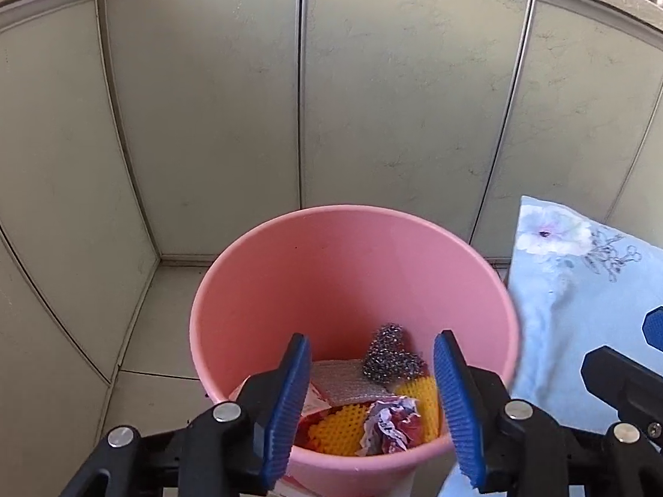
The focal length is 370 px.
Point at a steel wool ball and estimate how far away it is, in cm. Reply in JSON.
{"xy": [390, 358], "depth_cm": 38.2}
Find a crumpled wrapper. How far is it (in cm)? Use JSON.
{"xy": [392, 421], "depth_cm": 31.3}
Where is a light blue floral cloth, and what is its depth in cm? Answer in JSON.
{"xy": [587, 280], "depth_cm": 29.9}
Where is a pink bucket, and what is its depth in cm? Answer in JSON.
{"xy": [270, 298], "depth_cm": 31.9}
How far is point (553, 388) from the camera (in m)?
0.21
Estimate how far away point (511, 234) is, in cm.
88.4
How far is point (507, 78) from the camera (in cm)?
61.4
